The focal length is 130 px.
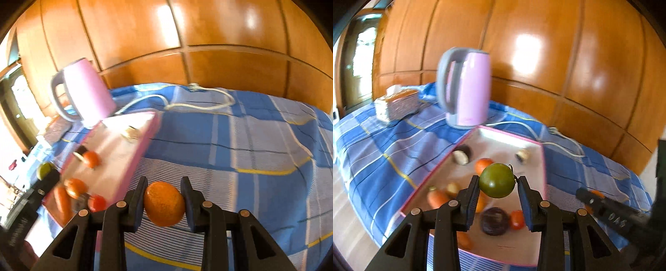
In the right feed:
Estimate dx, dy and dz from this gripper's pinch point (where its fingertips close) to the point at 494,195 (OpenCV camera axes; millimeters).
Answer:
(-4, 9, -25)

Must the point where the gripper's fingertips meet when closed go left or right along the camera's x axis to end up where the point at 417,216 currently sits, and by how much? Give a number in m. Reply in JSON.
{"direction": "left", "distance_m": 0.048}

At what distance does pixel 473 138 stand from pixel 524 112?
29.1 cm

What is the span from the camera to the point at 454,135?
0.345 meters

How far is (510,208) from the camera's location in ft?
0.625

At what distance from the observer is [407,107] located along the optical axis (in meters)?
0.371

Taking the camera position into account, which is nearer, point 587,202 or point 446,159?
point 587,202

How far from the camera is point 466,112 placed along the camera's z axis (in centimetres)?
35.3

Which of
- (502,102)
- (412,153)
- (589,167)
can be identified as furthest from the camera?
(502,102)

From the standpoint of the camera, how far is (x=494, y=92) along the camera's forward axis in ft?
1.719

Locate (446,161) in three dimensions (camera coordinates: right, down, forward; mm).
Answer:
(-98, 30, 224)

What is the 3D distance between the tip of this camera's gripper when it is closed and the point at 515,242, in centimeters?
10.5

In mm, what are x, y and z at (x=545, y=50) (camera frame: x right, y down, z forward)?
(183, -369, 374)

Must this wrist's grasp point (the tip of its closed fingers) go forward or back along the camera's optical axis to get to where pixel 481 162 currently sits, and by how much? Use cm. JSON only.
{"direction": "forward", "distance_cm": 9.3}

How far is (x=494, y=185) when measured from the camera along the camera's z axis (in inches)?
4.06

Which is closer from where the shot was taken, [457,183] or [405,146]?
[457,183]

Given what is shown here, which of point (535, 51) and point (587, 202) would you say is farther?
point (535, 51)

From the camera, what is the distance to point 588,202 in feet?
0.394

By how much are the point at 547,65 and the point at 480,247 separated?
56.7cm

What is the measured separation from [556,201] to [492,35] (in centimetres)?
62.2

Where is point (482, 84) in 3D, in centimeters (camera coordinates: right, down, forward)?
(-4.7, -17.2, 33.1)

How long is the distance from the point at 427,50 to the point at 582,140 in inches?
36.95

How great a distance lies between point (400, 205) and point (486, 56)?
397 millimetres

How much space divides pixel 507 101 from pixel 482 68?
9.46 inches

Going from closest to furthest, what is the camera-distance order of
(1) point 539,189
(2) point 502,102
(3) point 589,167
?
(1) point 539,189, (3) point 589,167, (2) point 502,102

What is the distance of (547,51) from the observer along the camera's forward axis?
14.75 inches

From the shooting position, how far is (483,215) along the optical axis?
15.4 cm
